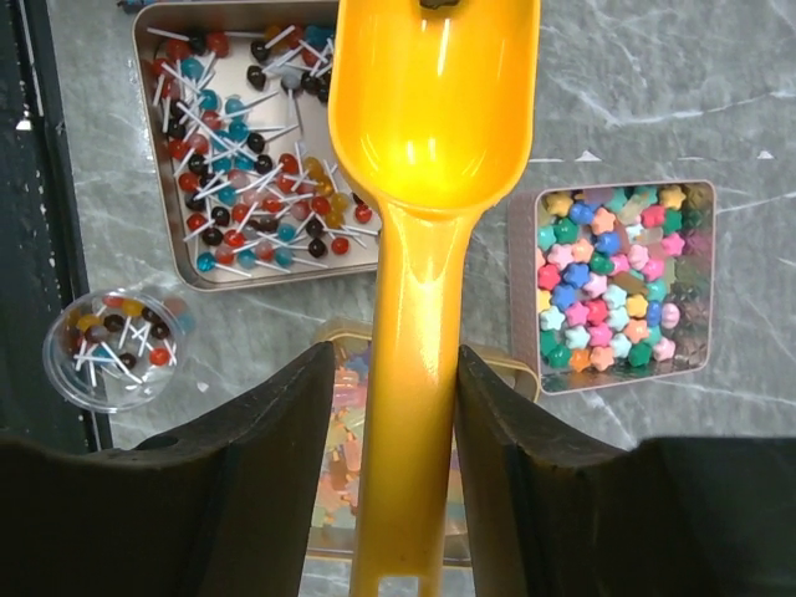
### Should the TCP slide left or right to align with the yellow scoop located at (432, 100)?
Right.

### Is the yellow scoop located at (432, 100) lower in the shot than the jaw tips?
No.

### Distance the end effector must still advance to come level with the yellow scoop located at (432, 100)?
6.5 centimetres.

